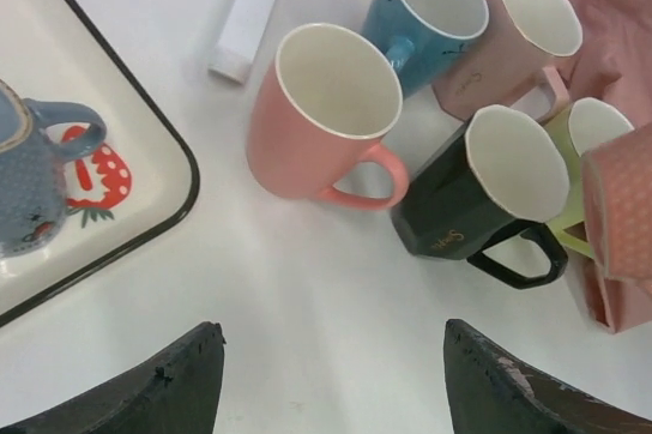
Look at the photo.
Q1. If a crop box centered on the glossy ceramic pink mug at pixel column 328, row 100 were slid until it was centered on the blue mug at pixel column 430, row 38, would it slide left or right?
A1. Right.

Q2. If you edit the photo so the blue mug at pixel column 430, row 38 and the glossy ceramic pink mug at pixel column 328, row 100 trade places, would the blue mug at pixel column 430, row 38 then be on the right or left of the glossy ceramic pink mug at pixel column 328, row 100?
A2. Left.

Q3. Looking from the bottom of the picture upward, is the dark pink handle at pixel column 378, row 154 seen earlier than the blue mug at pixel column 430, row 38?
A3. Yes.

